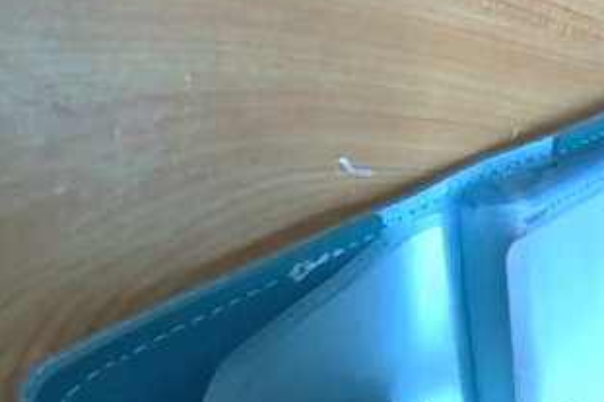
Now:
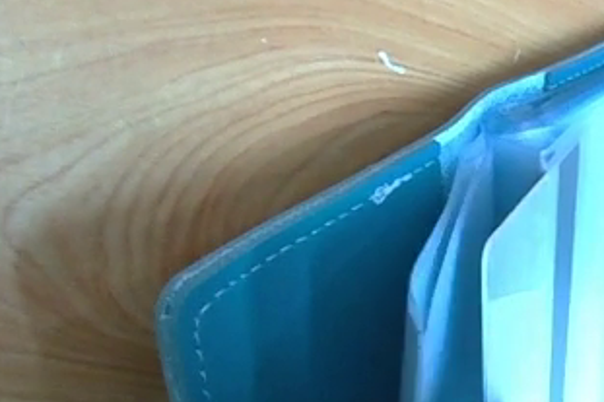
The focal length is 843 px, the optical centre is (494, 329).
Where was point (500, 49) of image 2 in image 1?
[493, 130]
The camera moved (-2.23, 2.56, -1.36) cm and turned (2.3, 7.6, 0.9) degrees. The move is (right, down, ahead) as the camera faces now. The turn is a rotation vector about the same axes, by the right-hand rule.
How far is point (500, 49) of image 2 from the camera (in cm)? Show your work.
In image 1: (493, 130)
Lens distortion: small
With the camera's turn undone = (493, 130) rotated by (-2.3, -7.6, -0.9) degrees = (378, 165)
Disparity in x = 378 - 500 = -122 px
Pixels from centre = 378 - 494 = -116 px
Depth = (focal length * move right - pixels from centre * move ahead) / disparity = (843 * (-2.23) - (-116) * (-1.36)) / (-122) = (-1879.89 - 157.76) / (-122) = -2037.65 / (-122) = 16.7 cm
